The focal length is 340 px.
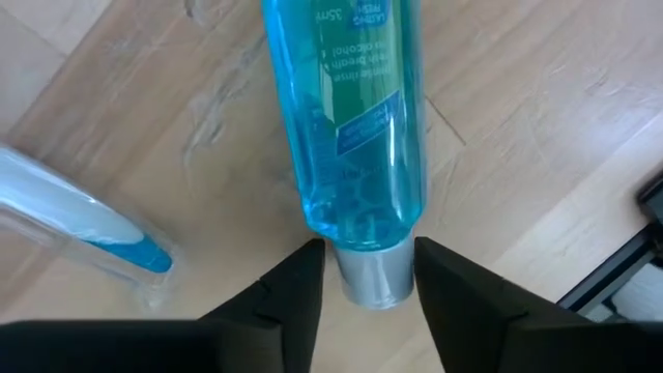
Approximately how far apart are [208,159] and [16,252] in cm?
5.5

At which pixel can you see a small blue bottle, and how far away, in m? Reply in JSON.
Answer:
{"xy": [347, 114], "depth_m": 0.071}

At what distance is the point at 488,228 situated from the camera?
0.343 feet

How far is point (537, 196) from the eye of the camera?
103 mm

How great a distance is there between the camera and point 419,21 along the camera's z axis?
0.252 ft

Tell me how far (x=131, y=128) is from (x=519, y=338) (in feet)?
0.30

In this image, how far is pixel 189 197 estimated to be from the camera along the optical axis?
0.285ft

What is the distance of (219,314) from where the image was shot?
6.1 cm

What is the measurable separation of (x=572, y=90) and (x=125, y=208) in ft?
0.41

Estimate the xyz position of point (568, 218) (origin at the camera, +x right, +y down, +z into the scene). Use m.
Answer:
(0.076, 0.009, 0.108)

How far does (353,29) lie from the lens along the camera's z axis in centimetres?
6.5

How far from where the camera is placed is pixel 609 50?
3.53 inches

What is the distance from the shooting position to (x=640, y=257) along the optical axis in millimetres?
117

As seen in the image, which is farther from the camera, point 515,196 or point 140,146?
point 515,196

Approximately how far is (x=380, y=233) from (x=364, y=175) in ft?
0.05

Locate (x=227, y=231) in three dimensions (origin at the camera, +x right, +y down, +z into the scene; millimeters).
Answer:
(-29, 11, 92)

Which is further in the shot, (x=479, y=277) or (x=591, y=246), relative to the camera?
(x=591, y=246)
